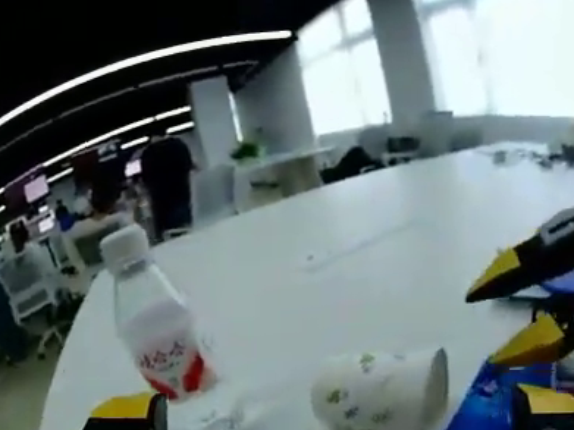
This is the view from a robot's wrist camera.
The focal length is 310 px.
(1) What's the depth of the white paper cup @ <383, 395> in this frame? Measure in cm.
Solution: 14.5 centimetres or so.
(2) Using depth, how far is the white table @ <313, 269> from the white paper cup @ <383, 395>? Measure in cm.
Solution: Close to 34.1 centimetres.
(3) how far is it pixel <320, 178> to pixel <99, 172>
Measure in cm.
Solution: I get 227.2 centimetres.
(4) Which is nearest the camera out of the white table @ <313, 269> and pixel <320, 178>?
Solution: Going with the white table @ <313, 269>.
